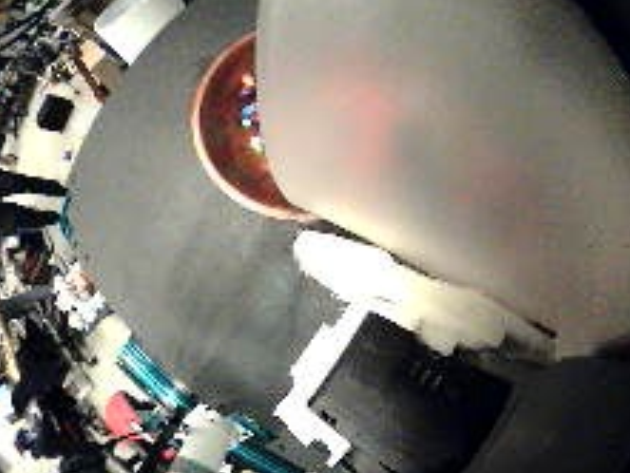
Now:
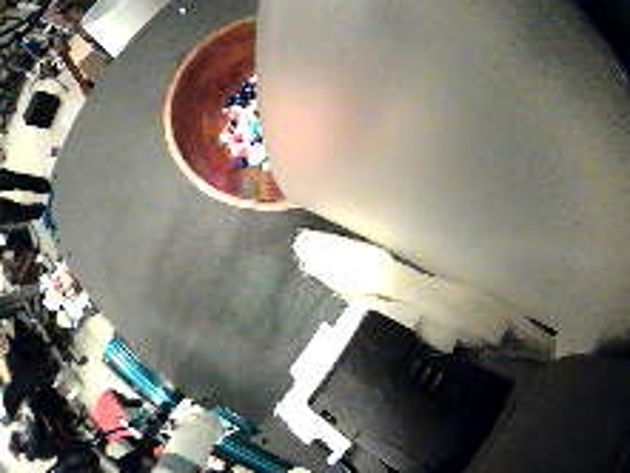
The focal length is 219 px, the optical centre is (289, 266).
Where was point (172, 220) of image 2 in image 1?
[193, 224]
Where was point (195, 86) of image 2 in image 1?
[224, 90]
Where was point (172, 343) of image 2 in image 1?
[189, 346]
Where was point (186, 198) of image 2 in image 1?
[209, 201]
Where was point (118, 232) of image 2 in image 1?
[137, 235]
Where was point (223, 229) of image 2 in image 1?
[245, 234]
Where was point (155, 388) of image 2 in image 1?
[167, 392]
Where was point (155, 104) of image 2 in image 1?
[179, 108]
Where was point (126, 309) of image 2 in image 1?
[142, 312]
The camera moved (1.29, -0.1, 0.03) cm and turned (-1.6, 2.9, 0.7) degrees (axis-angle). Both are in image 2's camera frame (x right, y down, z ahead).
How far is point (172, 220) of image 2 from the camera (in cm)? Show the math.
Same point in image 1: (193, 224)
Lens distortion: too large to triangulate
Estimated depth ≈ 26.6 cm
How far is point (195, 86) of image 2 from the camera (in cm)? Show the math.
Same point in image 1: (224, 90)
Lens distortion: too large to triangulate
Estimated depth ≈ 15.8 cm
